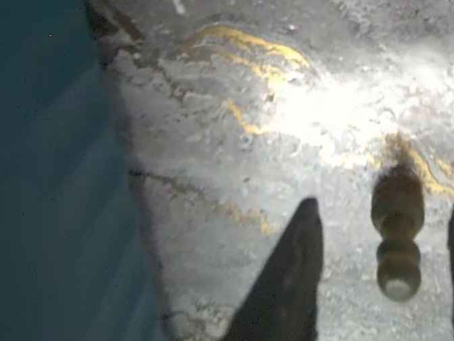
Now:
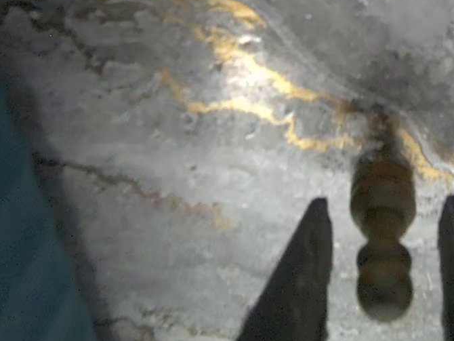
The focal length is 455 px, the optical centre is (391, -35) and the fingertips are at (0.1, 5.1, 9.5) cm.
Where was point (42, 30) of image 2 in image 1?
[141, 68]
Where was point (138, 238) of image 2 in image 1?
[198, 240]
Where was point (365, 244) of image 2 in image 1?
[383, 240]
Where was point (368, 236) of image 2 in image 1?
[385, 234]
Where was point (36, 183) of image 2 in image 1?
[128, 188]
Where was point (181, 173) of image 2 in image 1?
[237, 184]
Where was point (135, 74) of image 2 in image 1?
[208, 102]
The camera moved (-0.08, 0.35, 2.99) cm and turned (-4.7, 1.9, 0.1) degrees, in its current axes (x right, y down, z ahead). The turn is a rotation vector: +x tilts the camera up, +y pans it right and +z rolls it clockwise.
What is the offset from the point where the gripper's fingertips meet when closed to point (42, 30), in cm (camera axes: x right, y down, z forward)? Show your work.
Same point in image 1: (141, 68)
Lens distortion: small
Without the rotation = (141, 68) rotated by (4.7, -1.9, -0.1) degrees = (125, 31)
Parallax in x = 125 - 42 = 83 px
Pixels from centre = 125 - 391 = -266 px
Depth = (focal length * move right - pixels from centre * move ahead) / parallax = (455 * (-0.08) - (-266) * 2.99) / 83 = (-36.4 - (-795.34)) / 83 = 758.94 / 83 = 9.1 cm
Right of the camera = (x - centre x) * depth / focal length = (42 - 391) * 9.1 / 455 = -7.0 cm
Down from the camera = (y - centre y) * depth / focal length = (30 - (-35)) * 9.1 / 455 = 1.3 cm
Offset = (right, down, depth) - fingertips = (-7.0, 1.3, 9.1) - (0.1, 5.1, 9.5) = (-7.1, -3.8, -0.4) cm
Would the fingertips close on that exact spot? no
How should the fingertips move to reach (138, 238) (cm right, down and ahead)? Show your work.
Same point in image 1: (198, 240)
Lens distortion: small
Without the rotation = (198, 240) rotated by (4.7, -1.9, -0.1) degrees = (189, 195)
Parallax in x = 189 - 138 = 51 px
Pixels from centre = 189 - 391 = -202 px
Depth = (focal length * move right - pixels from centre * move ahead) / parallax = (455 * (-0.08) - (-202) * 2.99) / 51 = (-36.4 - (-603.98)) / 51 = 567.58 / 51 = 11.1 cm
Right of the camera: about -6.2 cm
Down from the camera: about 6.2 cm
Offset = (right, down, depth) - fingertips = (-6.2, 6.2, 11.1) - (0.1, 5.1, 9.5) = (-6.3, 1.1, 1.6) cm
Would the fingertips close on that exact spot? no
